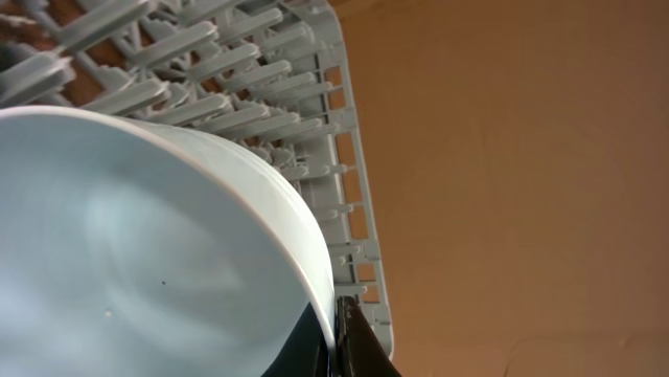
Checking: how far is point 108,87 from point 83,95? Give it in millimetres. A rough figure will do. Spell it out. Answer: seventeen millimetres
Compute the depth of point 604,155 in camera coordinates. Give it in millimetres. A rough figure will do. Spell it out. Answer: four hundred ninety-four millimetres
Give the 3D distance separating point 604,155 and point 549,29. Give it in millimetres. A rough figure will do. Spell it out. Answer: two hundred eight millimetres
Between point 666,230 and point 89,59, how far is it? Give it in millimetres. A rough figure will do. Spell it out. Answer: six hundred ninety-three millimetres
How far from the camera would you say point 549,29 is? Give it in millimetres. A rough figure will do. Spell it out. Answer: five hundred seventeen millimetres
From the camera's point of view, which is nearer: point 83,95 or point 497,177? Answer: point 83,95
Give me the depth of point 89,59. Give it in millimetres. A rough figure will do. Spell it out. Answer: two hundred thirty-two millimetres
Please report the distance between the lens and point 108,87. Give it in millimetres. A rough figure will do. Spell it out. Answer: two hundred forty millimetres
